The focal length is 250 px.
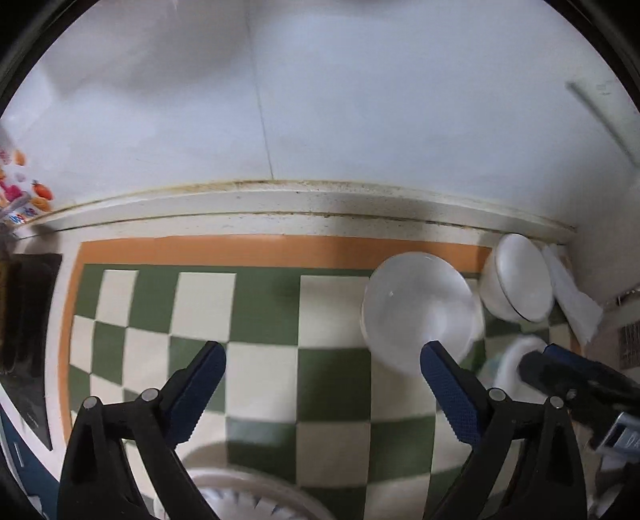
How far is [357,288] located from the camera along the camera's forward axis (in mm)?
295

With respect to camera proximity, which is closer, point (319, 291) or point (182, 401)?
point (182, 401)

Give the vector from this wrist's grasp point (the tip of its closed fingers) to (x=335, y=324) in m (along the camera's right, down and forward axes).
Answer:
(0.017, 0.027, 0.148)

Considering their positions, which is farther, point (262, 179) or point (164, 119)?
point (262, 179)

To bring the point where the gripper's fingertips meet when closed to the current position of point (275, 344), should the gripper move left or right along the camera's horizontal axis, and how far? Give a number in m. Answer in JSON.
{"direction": "left", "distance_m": 0.053}

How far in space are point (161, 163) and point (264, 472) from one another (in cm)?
41.9

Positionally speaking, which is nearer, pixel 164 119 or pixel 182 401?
pixel 182 401

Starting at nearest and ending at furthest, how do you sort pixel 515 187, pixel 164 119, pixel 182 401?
pixel 182 401 < pixel 164 119 < pixel 515 187

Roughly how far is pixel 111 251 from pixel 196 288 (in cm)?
20.5

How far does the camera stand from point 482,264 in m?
0.309

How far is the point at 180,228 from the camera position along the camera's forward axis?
312mm

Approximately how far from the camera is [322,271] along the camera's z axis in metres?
0.301

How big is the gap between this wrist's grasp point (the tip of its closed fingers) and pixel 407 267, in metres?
0.157

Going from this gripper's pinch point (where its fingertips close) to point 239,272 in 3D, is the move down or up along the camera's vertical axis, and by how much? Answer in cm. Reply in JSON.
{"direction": "up", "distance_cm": 3.3}

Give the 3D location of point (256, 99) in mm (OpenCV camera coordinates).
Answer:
(-67, -178, 201)

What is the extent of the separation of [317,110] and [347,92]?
39 mm

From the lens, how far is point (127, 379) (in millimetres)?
238

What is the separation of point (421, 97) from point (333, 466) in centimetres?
40.9

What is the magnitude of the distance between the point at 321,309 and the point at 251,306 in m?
0.084

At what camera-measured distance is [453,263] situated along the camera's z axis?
1.010 feet

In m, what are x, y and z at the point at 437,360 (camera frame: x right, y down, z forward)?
(0.049, 0.038, 0.090)

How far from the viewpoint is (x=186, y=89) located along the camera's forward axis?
0.174 metres

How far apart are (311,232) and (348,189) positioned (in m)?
0.074

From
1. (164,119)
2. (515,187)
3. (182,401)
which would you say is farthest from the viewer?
(515,187)

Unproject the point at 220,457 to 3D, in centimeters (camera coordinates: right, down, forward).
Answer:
(-12.1, 22.3, 21.1)

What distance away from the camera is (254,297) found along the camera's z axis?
28.8cm

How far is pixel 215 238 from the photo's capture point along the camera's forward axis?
0.314 meters
